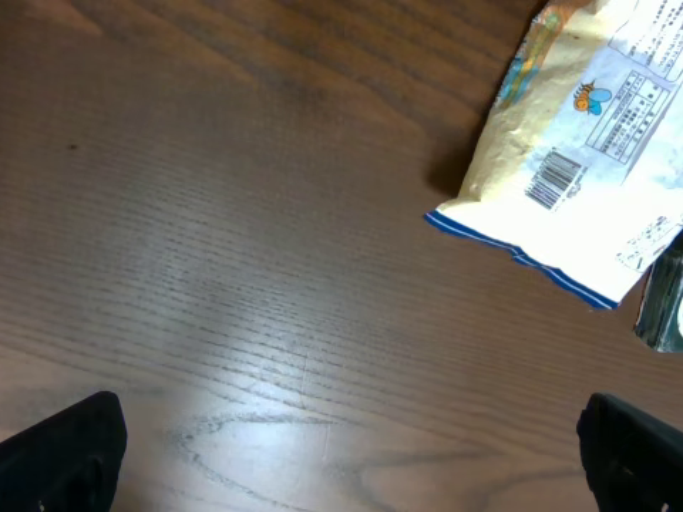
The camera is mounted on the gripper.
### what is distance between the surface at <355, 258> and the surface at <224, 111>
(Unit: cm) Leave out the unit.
10.3

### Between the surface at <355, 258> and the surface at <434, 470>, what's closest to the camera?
surface at <355, 258>

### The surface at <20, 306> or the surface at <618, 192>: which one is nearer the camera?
surface at <618, 192>

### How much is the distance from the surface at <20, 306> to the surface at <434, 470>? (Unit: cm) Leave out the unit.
27.2

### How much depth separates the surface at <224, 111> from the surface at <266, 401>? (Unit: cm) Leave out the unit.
5.2

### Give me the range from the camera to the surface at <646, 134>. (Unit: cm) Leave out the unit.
20.4

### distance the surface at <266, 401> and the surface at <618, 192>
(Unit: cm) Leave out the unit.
22.2

